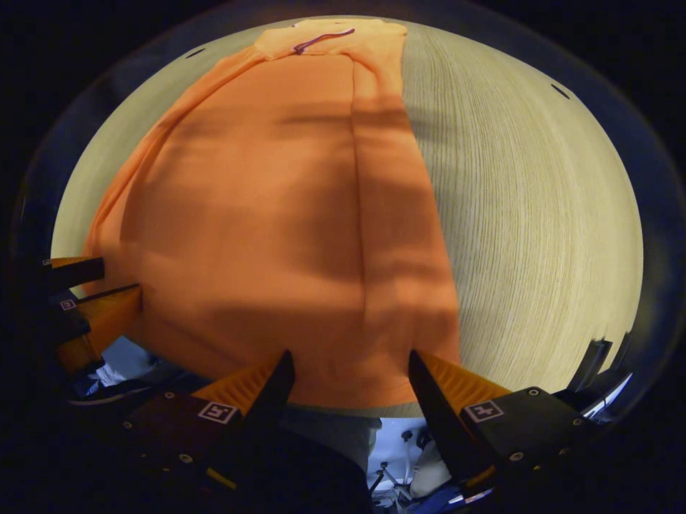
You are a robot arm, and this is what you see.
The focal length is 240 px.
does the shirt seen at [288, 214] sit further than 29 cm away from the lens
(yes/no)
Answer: No
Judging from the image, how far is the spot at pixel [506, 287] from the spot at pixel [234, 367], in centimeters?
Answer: 21.0 cm
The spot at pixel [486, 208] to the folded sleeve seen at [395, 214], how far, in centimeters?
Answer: 7.3 cm
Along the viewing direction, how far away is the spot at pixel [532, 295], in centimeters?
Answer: 13.4 cm
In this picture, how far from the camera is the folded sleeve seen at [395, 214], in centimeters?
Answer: 14.5 cm
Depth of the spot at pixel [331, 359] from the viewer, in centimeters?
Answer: 13.3 cm
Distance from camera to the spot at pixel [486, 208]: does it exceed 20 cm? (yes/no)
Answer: No
